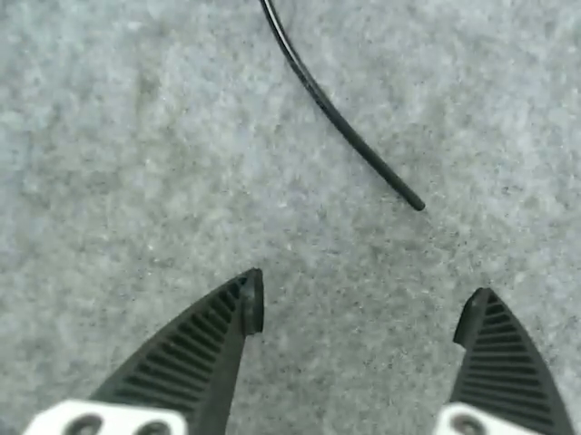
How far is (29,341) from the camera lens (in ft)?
0.372

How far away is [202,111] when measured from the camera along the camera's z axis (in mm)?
126

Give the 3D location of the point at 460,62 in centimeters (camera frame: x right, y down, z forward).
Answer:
(5.9, -5.7, 15.1)

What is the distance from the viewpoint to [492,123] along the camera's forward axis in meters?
0.156

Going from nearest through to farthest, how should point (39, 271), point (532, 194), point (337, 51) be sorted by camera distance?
point (39, 271) → point (337, 51) → point (532, 194)

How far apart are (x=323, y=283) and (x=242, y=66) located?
0.075 meters

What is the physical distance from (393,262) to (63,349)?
0.106m

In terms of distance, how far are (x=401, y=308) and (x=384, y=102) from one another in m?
0.073

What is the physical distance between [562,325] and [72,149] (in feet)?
0.620

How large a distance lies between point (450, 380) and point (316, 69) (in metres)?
0.121

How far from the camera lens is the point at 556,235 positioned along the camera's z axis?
0.165m

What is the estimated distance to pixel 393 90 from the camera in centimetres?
14.4

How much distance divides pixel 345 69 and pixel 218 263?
77 millimetres

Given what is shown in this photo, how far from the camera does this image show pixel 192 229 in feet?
0.411

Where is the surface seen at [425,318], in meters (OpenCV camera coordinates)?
(0.045, 0.037, 0.149)

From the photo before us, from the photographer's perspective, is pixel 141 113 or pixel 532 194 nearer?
pixel 141 113

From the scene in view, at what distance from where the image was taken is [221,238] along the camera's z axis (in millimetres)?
128

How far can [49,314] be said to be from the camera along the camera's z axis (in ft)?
0.376

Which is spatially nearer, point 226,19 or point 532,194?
point 226,19

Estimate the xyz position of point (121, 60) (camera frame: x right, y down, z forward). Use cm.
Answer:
(-5.2, -4.6, 11.9)

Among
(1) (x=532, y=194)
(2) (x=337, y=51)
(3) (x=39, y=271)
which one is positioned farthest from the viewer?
(1) (x=532, y=194)

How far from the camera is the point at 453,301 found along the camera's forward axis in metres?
0.152

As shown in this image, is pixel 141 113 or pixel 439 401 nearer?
pixel 141 113
